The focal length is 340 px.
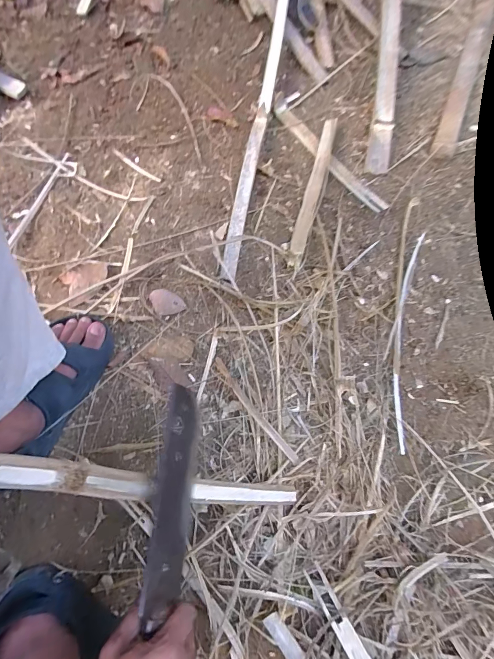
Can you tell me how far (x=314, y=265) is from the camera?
2.067 feet

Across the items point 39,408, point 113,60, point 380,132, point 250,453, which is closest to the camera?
point 39,408

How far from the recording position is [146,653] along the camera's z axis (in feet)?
0.98

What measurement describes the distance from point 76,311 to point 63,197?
0.770ft

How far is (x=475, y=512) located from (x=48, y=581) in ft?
2.00

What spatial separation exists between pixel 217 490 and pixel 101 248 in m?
0.46

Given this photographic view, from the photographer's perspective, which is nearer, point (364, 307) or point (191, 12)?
point (364, 307)

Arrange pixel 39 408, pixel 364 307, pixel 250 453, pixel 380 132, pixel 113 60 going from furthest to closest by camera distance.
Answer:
pixel 113 60, pixel 380 132, pixel 364 307, pixel 250 453, pixel 39 408

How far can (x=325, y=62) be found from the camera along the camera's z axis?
768mm

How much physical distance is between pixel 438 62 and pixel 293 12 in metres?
0.34

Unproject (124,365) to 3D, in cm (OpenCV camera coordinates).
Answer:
(-19.7, 5.9, 55.6)

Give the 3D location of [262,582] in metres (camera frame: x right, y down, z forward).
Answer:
(0.021, 0.343, 0.466)

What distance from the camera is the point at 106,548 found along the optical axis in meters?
0.49

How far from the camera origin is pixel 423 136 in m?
0.70

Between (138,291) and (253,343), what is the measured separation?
0.727ft

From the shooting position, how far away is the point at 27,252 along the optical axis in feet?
2.07

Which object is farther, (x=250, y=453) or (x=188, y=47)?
(x=188, y=47)

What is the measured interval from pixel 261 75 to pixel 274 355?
2.025ft

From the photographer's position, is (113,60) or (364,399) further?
(113,60)

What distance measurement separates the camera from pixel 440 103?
730 mm

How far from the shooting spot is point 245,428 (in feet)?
1.76

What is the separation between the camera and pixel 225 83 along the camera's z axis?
75.4 cm

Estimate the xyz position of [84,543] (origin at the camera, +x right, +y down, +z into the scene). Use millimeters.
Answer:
(-231, 304, 490)
